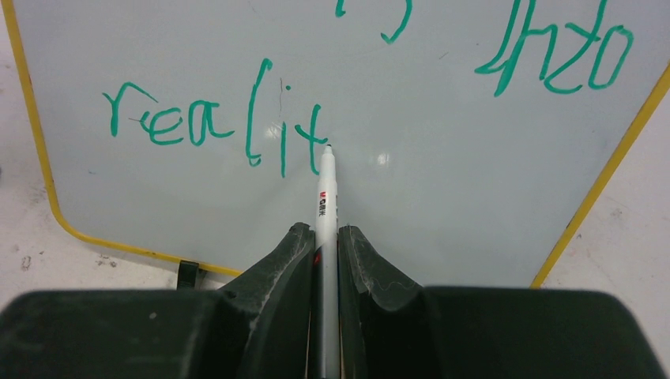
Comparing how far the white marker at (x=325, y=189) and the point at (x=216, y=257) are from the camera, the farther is the point at (x=216, y=257).
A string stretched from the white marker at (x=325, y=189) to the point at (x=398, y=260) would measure 9.9 centimetres.
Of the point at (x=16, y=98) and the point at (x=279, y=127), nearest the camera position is the point at (x=279, y=127).
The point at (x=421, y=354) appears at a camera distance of 3.4 centimetres.
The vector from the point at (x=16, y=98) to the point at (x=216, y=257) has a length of 26.5 centimetres.
